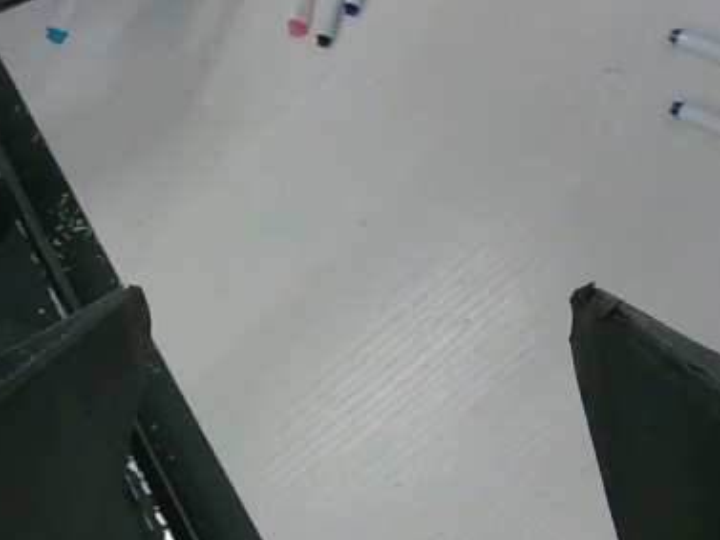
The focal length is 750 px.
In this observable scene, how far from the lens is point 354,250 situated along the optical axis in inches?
16.72

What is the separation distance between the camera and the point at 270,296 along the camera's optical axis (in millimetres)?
442

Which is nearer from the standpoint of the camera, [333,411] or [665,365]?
[665,365]

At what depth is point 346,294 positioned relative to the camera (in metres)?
0.42

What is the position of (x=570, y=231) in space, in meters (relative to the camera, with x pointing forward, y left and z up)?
(0.374, -0.106, 0.019)

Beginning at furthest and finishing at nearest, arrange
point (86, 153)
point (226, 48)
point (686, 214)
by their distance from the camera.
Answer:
point (86, 153), point (226, 48), point (686, 214)

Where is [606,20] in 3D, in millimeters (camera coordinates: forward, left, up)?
(390, -132, 134)

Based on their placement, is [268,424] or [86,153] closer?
[268,424]

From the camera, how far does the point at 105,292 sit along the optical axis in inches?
20.12

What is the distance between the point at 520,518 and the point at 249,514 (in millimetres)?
150

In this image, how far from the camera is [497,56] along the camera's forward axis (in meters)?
0.41

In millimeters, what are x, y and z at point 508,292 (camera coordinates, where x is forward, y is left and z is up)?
(381, -76, -11)

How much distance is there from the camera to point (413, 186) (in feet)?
1.37

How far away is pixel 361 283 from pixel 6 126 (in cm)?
35.6

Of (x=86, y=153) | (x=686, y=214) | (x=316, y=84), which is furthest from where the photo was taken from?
(x=86, y=153)

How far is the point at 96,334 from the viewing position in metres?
0.12

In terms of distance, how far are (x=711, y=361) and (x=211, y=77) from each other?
45.2 centimetres

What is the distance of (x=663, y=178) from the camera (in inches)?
14.16

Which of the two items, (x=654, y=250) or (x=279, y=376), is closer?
(x=654, y=250)

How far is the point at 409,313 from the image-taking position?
1.318 feet

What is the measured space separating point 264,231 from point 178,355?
0.303 feet

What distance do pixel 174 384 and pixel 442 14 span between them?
0.28 meters

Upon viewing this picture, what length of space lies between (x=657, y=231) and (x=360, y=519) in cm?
20.6
